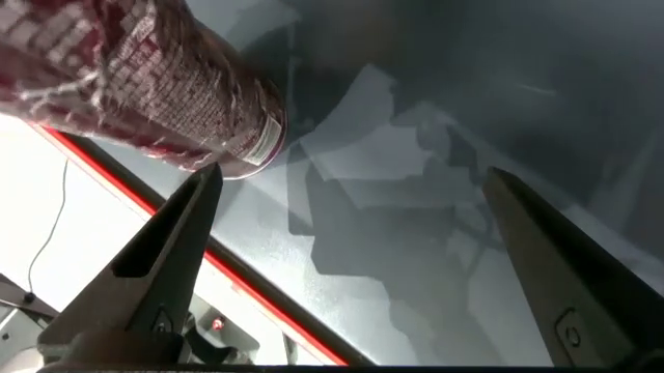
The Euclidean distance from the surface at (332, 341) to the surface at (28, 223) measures 1.378 m.
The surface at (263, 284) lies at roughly 0.207 m from the camera.
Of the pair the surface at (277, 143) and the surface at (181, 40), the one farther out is the surface at (277, 143).
